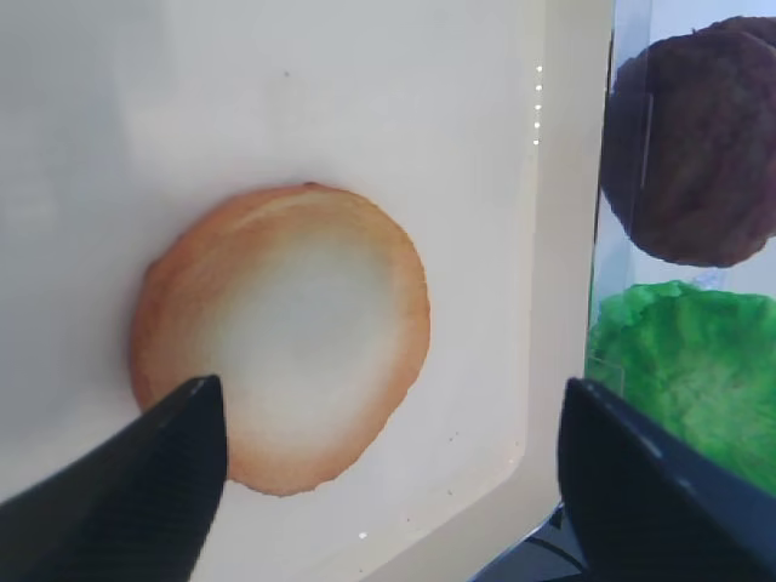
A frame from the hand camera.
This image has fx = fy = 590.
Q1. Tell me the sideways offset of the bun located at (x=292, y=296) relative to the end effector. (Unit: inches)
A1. left 1.1

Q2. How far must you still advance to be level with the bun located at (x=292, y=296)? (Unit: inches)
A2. 2.1

